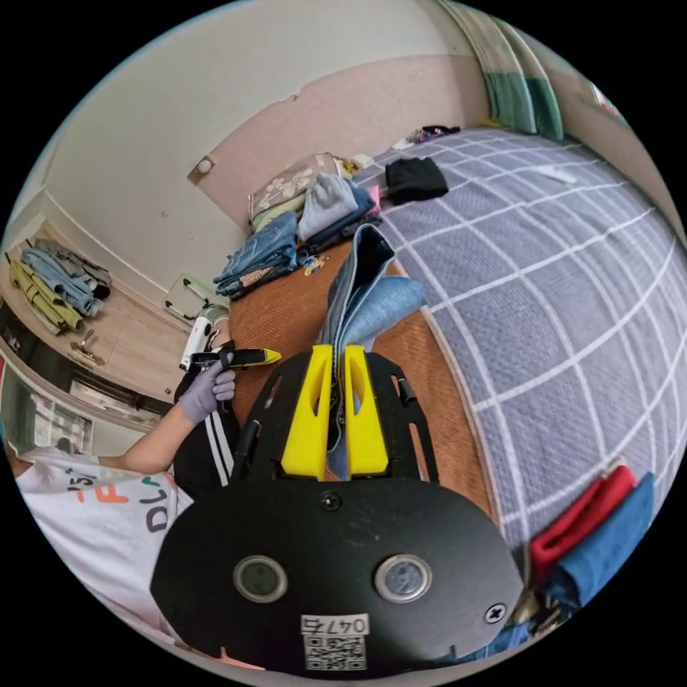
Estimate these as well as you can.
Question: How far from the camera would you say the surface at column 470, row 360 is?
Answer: 35.3 cm.

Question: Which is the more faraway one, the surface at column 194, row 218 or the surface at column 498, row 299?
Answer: The surface at column 194, row 218.

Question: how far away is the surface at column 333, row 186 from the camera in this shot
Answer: 61.3 cm.

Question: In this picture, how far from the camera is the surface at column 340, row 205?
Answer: 57.3 cm.

